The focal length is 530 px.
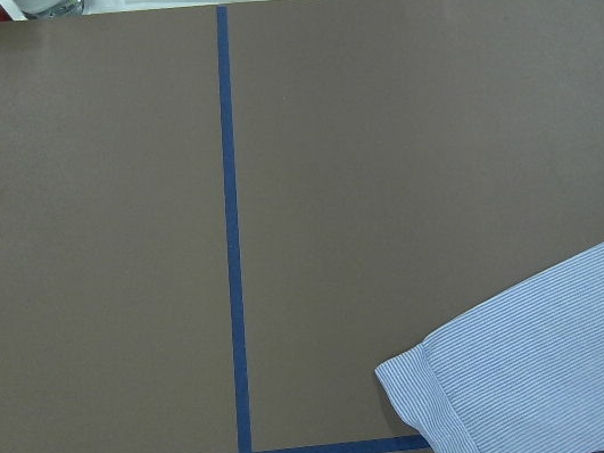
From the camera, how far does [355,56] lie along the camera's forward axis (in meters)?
0.49

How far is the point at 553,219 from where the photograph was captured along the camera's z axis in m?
0.44

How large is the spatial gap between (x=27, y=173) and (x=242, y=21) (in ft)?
0.78

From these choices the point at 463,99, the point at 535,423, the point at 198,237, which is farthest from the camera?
the point at 463,99

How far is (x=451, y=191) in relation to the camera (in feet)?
1.48

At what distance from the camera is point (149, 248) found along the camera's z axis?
44.3 centimetres

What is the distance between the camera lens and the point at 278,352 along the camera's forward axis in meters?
0.42

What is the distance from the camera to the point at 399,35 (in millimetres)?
498

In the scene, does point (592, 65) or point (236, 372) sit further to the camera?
point (592, 65)

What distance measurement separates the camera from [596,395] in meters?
0.40

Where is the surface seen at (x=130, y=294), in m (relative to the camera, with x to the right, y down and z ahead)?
(-0.139, 0.055, 0.432)

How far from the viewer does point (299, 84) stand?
485mm

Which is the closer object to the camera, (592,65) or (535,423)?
(535,423)

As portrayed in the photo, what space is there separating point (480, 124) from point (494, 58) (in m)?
0.07

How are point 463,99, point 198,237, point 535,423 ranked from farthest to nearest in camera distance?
point 463,99 → point 198,237 → point 535,423

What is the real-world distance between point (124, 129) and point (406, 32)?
27.3 cm

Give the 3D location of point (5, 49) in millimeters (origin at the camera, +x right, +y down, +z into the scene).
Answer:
(-275, -164, 504)

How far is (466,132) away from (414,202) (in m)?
0.08

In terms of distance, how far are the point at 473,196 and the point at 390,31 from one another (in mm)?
177

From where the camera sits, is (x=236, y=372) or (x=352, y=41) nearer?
(x=236, y=372)

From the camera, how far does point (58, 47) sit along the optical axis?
50.3 centimetres

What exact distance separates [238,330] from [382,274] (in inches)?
4.93

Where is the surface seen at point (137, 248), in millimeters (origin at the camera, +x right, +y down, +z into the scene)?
(-137, 19, 444)
